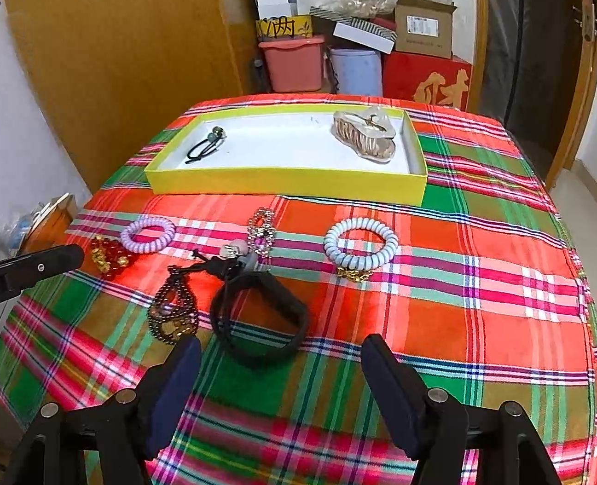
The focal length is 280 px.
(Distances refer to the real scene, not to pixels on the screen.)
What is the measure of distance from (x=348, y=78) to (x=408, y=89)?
0.905 ft

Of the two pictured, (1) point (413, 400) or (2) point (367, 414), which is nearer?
(1) point (413, 400)

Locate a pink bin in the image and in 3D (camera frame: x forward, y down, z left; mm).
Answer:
(292, 64), at (849, -624, 8)

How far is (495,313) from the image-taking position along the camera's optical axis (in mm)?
162

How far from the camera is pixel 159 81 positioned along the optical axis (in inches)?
26.62

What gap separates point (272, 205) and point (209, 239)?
0.209 feet

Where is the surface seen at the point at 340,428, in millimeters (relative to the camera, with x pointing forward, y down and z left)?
(128, 100, -25)

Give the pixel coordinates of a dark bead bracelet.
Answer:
(173, 310)

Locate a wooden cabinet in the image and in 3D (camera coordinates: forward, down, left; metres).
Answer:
(120,50), at (0.571, -0.591, 0.508)

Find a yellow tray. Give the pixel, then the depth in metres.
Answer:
[281,184], 0.250 metres

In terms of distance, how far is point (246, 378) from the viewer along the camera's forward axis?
0.500ft

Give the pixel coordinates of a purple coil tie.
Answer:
(147, 234)

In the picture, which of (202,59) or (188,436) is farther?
(202,59)

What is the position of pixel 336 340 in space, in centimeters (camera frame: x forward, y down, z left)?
(16.5, 5.9, -2.4)

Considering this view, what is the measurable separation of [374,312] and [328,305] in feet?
0.101

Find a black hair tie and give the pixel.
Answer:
(205, 145)

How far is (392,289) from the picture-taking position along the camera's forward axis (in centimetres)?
18.6

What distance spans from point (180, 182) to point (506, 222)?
32.5cm

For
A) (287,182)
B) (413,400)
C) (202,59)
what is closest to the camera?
(413,400)

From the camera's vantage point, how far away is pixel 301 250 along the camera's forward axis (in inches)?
8.50

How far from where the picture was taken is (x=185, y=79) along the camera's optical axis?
682 mm

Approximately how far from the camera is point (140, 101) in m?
0.718

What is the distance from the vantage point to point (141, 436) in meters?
0.054
